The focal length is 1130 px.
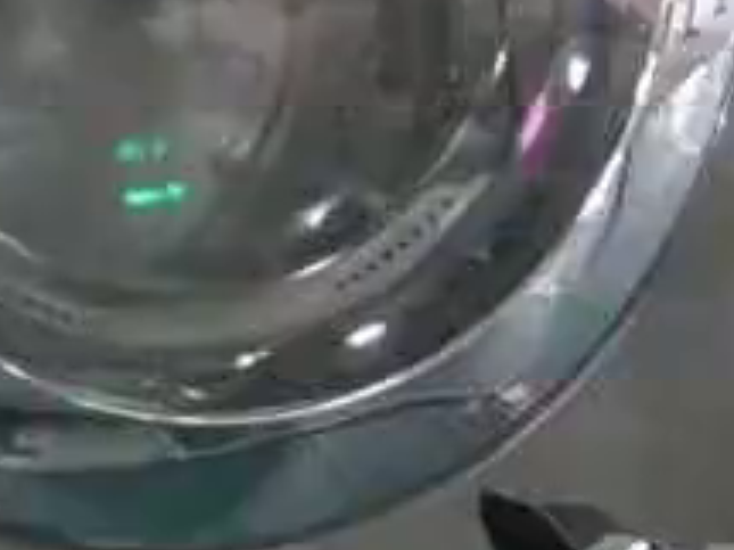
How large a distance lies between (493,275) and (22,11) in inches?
9.91

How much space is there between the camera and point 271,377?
1.686ft

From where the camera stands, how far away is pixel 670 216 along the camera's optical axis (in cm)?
58.6

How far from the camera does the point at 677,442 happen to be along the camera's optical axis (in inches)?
26.02

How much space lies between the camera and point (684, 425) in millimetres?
662

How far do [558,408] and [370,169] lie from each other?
151 mm

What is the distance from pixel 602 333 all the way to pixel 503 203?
8.2 cm

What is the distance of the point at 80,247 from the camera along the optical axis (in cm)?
51.1

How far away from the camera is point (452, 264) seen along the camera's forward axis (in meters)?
0.558

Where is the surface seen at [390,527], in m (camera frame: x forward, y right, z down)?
(0.558, 0.009, 0.123)

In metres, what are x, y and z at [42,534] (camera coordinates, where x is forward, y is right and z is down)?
(0.481, -0.143, 0.114)

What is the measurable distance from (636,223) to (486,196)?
2.92 inches

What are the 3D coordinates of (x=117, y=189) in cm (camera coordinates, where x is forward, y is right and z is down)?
(51.6, -11.7, -4.0)

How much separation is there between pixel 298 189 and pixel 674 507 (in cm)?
28.9

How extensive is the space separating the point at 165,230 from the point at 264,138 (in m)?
0.066

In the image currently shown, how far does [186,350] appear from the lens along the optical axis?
0.513 m

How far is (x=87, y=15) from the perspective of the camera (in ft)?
1.647

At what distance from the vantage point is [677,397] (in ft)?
2.155
